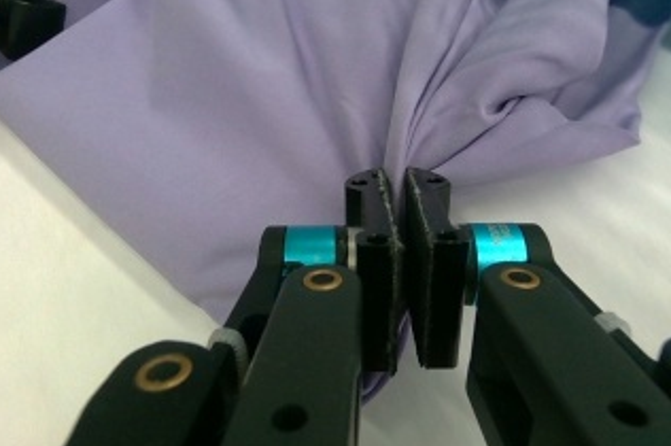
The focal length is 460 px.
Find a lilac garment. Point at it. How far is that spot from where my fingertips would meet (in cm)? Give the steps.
Where the fingertips would meet: pixel (392, 260), depth ≈ 11.2 cm
Lilac garment: pixel (219, 92), depth ≈ 12.8 cm
Ahead = object depth − fingertip depth = 12.8 − 11.2 = 1.6 cm
Right of the fingertips ≈ -4.7 cm
Down from the fingertips ≈ -4.6 cm
Total distance = √(ahead² + right² + down²) = √(1.6² + (-4.7)² + (-4.6)²) = 6.8 cm
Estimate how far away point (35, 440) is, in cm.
10.8
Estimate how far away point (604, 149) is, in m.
0.109
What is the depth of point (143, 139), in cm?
13.2
